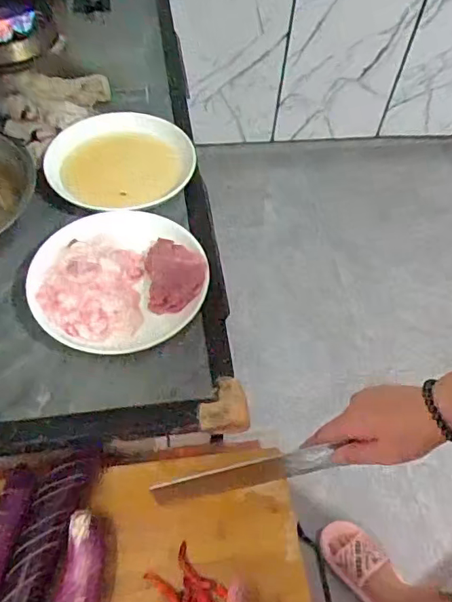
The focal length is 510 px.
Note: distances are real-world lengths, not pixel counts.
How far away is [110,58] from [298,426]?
101.0 centimetres

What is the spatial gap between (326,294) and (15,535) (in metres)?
1.293

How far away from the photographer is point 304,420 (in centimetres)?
142.8

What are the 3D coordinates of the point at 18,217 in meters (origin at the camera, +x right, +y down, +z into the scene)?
(-0.243, -0.097, 0.601)

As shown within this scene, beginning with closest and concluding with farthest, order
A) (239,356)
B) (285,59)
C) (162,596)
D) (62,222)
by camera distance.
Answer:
(162,596) < (62,222) < (239,356) < (285,59)

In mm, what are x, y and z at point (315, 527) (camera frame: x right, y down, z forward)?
(218, 553, 1266)

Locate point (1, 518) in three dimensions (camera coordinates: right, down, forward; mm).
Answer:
(-224, 216, 513)

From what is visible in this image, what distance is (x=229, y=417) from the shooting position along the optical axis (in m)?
0.512

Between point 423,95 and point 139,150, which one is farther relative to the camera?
point 423,95

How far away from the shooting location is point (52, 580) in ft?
1.622

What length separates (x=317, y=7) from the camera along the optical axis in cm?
146.4

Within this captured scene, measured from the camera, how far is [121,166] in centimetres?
66.8

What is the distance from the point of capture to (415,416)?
0.493 metres

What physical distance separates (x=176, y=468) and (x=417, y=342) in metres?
1.158

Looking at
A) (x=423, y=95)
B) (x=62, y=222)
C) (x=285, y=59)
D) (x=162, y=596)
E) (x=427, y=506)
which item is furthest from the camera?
(x=423, y=95)

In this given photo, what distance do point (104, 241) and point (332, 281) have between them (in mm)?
1210

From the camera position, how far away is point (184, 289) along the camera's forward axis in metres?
0.575

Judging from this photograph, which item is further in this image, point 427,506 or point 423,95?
point 423,95

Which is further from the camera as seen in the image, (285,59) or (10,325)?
(285,59)

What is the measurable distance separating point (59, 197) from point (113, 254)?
101 millimetres

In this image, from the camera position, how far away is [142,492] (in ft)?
1.897

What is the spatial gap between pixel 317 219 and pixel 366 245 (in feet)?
0.723

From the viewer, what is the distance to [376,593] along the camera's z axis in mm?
1090
